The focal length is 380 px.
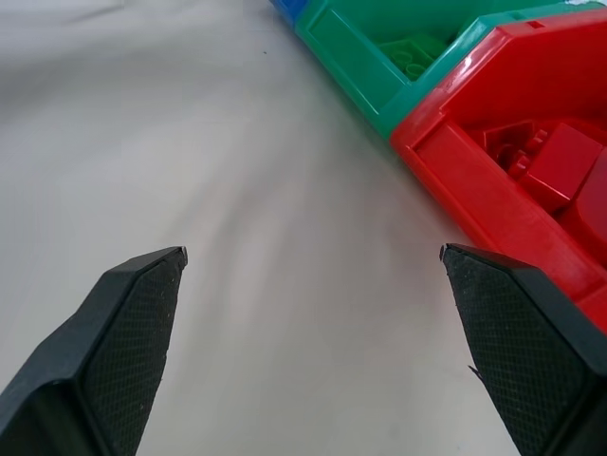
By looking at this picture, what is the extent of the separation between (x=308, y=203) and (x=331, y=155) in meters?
0.041

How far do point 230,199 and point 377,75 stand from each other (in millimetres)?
103

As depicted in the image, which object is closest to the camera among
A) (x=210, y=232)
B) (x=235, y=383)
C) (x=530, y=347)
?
(x=530, y=347)

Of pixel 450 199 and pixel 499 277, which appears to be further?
pixel 450 199

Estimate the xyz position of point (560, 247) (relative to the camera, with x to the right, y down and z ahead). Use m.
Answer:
(0.101, 0.008, 0.142)

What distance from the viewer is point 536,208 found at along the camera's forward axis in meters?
0.150

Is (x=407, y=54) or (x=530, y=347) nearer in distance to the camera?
(x=530, y=347)

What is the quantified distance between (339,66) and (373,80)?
1.10 inches

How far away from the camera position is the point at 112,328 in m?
0.062

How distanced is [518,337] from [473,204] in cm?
10.6

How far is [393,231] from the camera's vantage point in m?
0.193

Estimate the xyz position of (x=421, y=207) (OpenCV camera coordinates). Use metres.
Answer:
(0.067, -0.011, 0.203)

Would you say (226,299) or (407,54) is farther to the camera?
(407,54)

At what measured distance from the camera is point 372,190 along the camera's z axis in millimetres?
211

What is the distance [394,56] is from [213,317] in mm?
198

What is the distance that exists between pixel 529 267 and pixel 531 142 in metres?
0.113

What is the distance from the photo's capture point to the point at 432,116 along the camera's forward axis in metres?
0.172

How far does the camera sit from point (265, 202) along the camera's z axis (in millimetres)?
205

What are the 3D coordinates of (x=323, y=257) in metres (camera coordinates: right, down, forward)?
(0.013, 0.015, 0.183)

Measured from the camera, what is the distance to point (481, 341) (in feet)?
0.269

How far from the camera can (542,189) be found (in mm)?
152

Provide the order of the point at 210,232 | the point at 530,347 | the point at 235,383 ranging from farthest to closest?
1. the point at 210,232
2. the point at 235,383
3. the point at 530,347

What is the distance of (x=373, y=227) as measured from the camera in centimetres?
19.4
